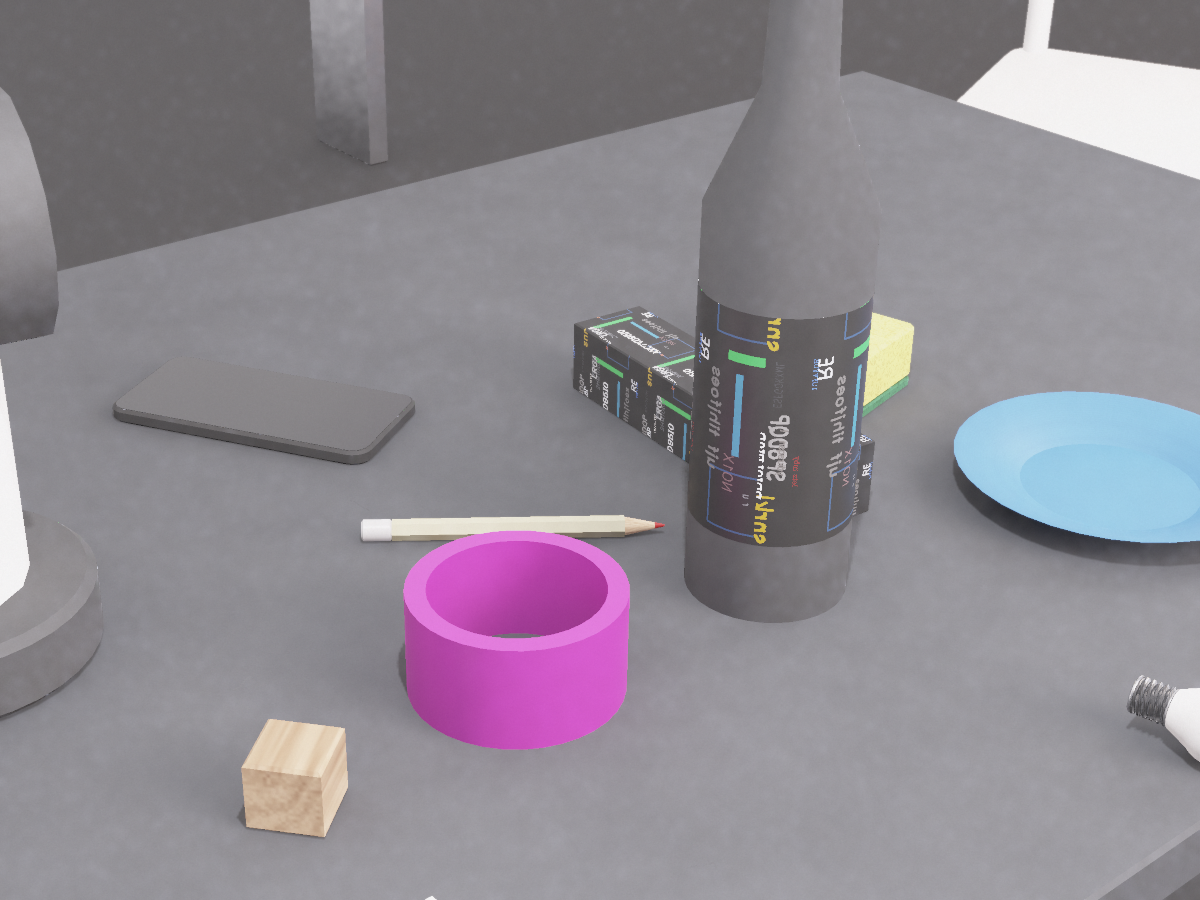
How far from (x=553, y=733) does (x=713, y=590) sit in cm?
12.6

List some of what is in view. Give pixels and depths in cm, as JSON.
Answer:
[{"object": "pencil", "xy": [501, 523], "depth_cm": 90.2}, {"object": "plate", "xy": [1089, 463], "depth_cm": 98.0}]

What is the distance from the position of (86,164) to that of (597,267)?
2169mm

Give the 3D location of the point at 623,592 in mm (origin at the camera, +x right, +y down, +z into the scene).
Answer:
(10, 59, 777)

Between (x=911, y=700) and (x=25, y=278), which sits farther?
(x=911, y=700)

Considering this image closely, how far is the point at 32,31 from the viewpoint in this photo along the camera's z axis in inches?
152.52

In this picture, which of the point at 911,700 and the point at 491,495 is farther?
the point at 491,495

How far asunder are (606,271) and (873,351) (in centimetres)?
24.6

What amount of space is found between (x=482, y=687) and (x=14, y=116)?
285mm

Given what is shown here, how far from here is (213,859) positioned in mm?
697

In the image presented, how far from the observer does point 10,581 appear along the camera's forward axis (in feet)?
2.58

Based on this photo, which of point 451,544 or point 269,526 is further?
point 269,526

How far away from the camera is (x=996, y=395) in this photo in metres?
1.06

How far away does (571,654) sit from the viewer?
2.447 ft

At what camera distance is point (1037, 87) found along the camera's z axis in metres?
2.10

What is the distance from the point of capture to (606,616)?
76.1 centimetres

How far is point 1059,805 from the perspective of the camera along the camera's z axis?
28.96 inches

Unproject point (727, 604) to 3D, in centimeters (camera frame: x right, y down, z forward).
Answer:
(5.8, 7.0, 84.9)
